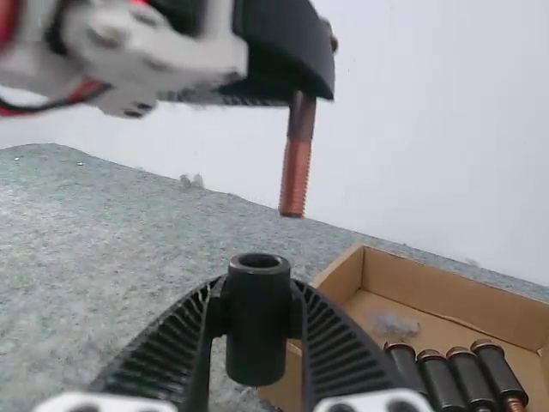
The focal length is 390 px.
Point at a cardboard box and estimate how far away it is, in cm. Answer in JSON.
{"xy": [458, 311], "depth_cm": 28.7}
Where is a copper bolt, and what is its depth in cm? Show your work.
Position in the image: (298, 150)
Opposite edges: (291, 216), (304, 94)
Size in the image = √((304 - 291)² + (216 - 94)²) = 123 px
True size ≈ 4.0 cm
Depth = focal length · true size / size in the image = 390 · 4.0 / 123 = 12.7 cm
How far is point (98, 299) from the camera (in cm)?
27.1
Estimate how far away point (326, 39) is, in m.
0.11
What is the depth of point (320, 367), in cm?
8.2
